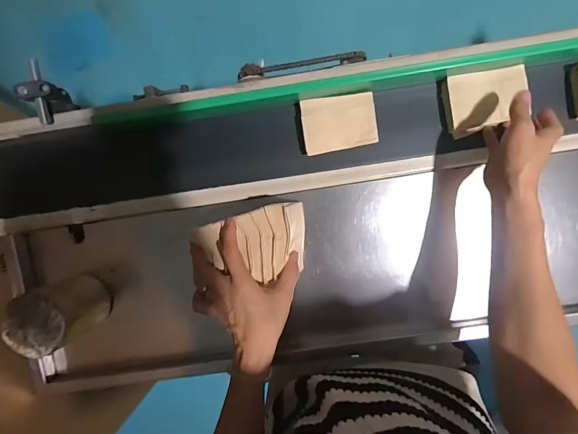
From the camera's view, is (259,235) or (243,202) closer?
(259,235)

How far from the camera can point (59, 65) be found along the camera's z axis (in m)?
1.364

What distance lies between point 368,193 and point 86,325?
1.418ft

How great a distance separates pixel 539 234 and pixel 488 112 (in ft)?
0.614

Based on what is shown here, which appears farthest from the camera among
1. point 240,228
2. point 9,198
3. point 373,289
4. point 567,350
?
point 9,198

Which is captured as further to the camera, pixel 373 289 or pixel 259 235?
pixel 373 289

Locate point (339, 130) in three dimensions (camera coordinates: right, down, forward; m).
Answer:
(0.071, -0.119, 0.462)

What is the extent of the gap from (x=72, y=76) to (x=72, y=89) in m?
0.082

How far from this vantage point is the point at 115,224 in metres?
0.548

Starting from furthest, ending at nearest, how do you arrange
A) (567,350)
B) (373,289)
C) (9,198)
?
(9,198) > (373,289) > (567,350)

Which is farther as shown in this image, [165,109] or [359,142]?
[165,109]

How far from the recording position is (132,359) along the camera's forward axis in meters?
0.610

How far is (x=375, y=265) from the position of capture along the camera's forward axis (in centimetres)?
49.3

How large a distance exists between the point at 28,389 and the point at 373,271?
513mm

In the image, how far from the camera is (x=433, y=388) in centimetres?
42.2

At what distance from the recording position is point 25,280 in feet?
1.679

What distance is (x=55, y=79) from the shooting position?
1335 millimetres

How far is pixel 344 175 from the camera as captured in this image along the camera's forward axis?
485 mm

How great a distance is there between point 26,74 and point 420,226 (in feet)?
5.063

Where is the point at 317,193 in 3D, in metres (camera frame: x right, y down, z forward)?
(0.043, -0.035, 0.496)

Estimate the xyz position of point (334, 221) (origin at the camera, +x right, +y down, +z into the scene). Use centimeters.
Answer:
(6.9, 0.6, 49.9)

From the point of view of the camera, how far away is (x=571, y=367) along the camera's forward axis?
310 mm

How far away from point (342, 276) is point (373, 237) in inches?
3.03
